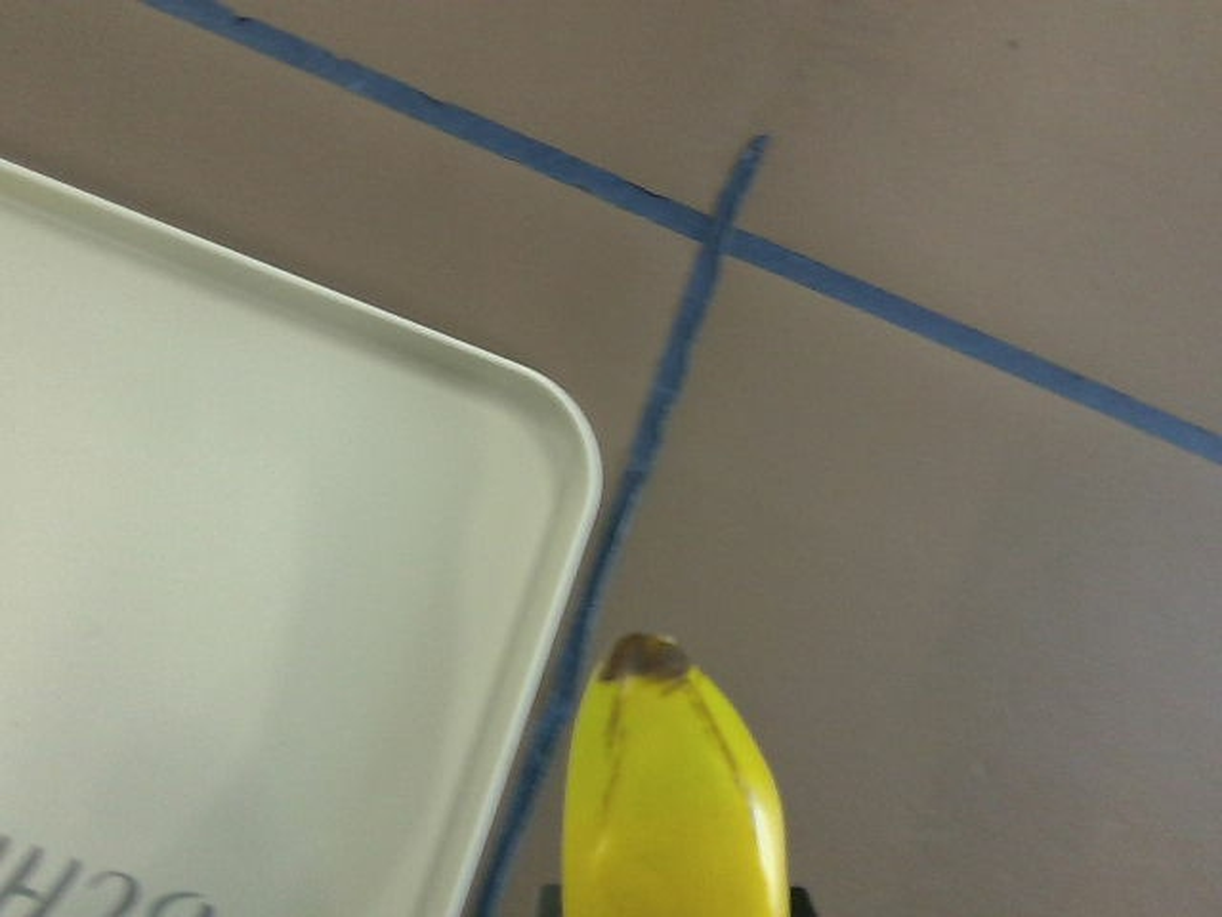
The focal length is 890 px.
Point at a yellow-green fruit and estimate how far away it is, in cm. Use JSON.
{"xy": [673, 803], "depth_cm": 12.2}
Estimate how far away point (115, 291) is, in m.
0.270
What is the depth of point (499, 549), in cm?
28.1
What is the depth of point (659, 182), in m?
0.300
